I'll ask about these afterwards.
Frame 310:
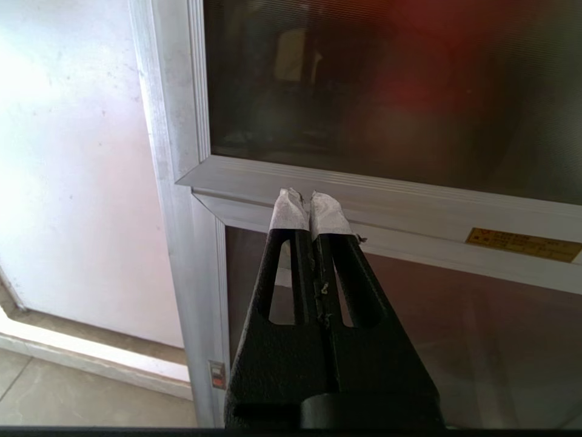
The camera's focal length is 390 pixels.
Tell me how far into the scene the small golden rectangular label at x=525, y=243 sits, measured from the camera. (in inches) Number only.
13.0

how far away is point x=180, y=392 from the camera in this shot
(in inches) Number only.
42.1

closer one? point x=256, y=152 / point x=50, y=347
point x=256, y=152

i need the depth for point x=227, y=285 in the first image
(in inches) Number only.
17.2

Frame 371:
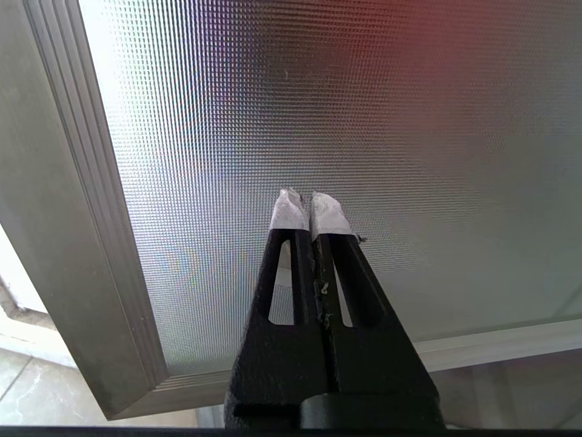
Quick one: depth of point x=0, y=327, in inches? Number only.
42.5

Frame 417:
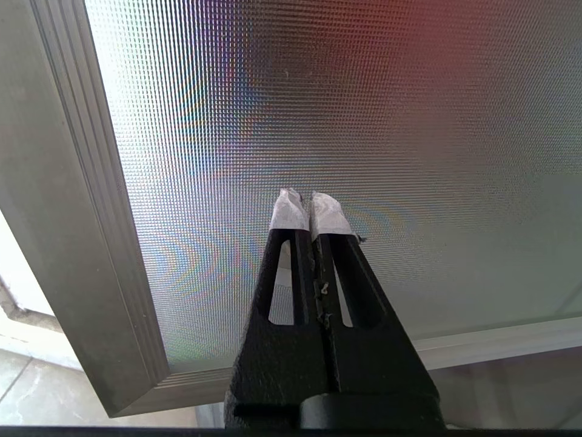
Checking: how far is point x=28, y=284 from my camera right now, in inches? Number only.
38.0

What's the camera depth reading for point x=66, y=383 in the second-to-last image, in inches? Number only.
43.0

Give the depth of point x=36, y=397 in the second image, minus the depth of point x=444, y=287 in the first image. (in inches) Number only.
26.7

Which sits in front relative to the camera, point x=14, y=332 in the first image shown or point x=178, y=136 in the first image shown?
point x=178, y=136 in the first image shown

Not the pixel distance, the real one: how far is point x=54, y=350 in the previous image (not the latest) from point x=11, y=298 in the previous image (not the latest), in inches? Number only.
7.6

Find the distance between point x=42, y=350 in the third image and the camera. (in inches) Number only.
43.3

